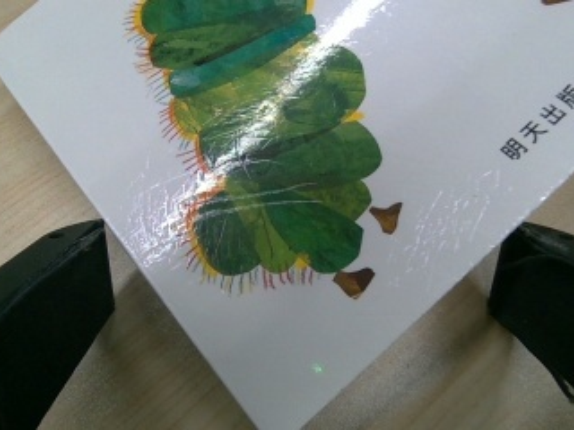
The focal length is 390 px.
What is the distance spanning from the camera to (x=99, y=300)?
3.01 inches

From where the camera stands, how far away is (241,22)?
0.089 meters

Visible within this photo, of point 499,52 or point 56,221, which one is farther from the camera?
point 56,221

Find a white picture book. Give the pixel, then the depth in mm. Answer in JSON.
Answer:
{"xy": [291, 135], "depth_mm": 79}

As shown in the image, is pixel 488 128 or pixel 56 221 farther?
pixel 56 221

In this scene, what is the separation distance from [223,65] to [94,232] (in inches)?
1.80

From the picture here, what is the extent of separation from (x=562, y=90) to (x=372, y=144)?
3.5cm

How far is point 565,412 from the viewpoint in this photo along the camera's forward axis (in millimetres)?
82

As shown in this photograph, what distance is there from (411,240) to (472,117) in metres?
0.027

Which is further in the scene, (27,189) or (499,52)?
(27,189)

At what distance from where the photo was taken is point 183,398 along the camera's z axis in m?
0.081

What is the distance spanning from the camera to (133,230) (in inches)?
2.96

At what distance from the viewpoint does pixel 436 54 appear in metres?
0.079

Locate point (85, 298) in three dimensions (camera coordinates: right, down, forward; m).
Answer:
(-0.039, 0.016, 0.072)

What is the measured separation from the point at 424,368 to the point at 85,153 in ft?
0.294

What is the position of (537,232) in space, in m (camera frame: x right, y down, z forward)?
(0.046, 0.003, 0.075)

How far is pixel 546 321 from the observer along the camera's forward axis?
7.0cm

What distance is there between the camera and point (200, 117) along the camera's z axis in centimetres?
8.3
